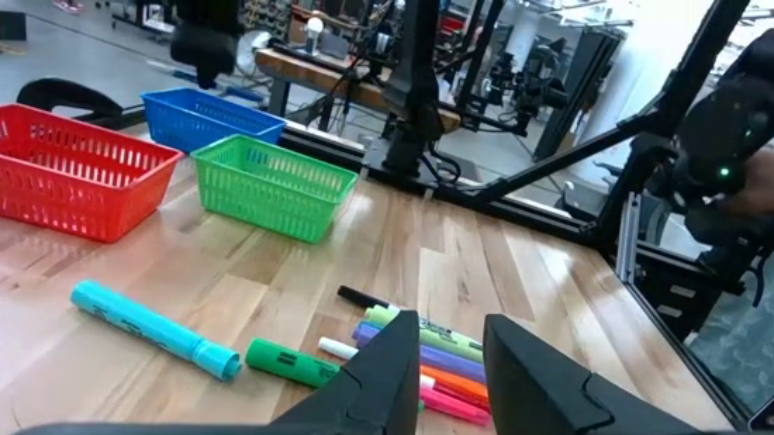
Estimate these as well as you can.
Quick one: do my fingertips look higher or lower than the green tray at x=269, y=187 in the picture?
lower
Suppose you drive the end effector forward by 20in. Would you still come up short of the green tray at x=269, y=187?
nope
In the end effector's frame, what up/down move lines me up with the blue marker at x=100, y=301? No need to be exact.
down: 3in
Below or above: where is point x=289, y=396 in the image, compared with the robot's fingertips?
below
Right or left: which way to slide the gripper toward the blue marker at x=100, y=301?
left
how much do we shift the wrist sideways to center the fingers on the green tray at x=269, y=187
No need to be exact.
left: 6in
